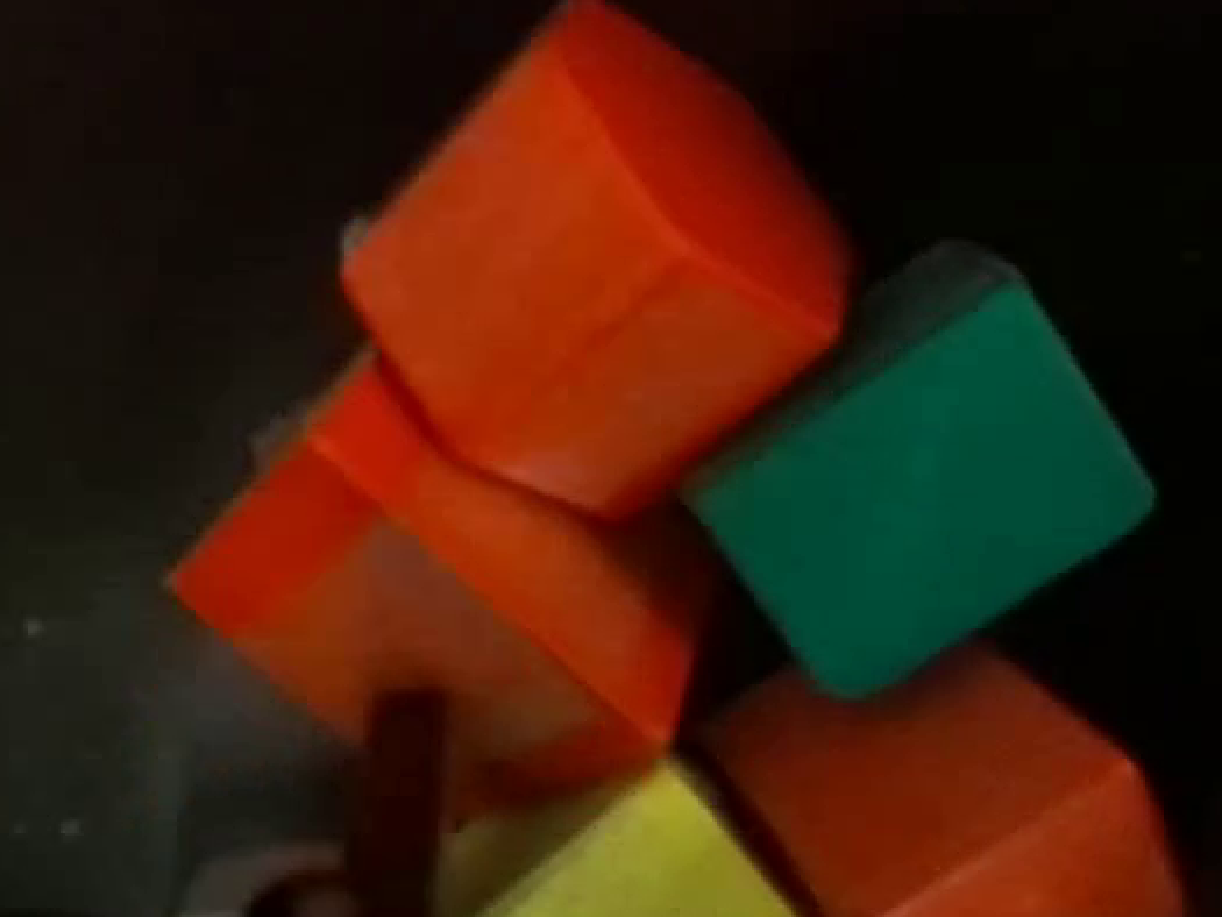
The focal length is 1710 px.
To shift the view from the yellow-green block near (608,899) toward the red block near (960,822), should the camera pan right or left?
right

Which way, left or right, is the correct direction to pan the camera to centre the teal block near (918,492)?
right

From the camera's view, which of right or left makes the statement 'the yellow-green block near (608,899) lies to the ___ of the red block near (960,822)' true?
left

